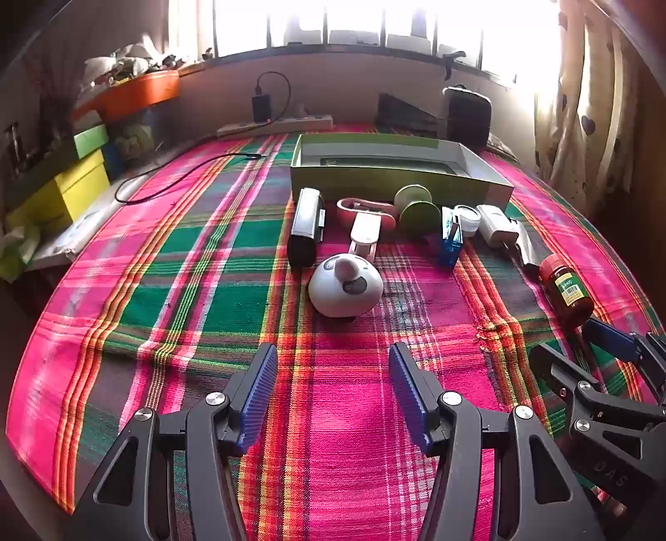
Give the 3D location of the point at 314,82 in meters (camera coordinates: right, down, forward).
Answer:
(-0.043, -0.485, 0.480)

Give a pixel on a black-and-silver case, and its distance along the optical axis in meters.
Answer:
(306, 227), 0.162 meters

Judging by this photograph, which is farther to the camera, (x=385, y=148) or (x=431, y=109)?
(x=431, y=109)

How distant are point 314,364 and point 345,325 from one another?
0.095 ft

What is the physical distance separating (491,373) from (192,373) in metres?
0.159

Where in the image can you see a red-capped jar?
(566, 289)

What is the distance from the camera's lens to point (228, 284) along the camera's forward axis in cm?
16.1

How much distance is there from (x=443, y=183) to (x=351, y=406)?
21.4 centimetres

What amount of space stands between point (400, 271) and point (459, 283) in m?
0.043

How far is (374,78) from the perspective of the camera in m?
0.474

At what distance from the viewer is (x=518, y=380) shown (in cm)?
10.9

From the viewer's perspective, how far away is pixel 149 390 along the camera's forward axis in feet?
0.343

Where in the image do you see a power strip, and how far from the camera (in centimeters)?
[275, 125], 46.1 centimeters

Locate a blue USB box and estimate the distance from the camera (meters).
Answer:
(452, 243), 0.161 meters

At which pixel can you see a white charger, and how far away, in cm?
(498, 227), 18.2 cm

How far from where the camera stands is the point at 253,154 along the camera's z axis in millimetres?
343

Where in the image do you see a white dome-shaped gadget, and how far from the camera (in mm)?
(346, 289), 134 mm

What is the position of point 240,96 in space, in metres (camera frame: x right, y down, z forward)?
(-0.228, -0.464, 0.486)

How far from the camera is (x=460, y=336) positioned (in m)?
0.132

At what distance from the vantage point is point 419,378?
0.083 m

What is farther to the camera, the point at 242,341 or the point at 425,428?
the point at 242,341

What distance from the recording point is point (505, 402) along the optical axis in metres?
0.101

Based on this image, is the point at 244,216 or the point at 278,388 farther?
the point at 244,216
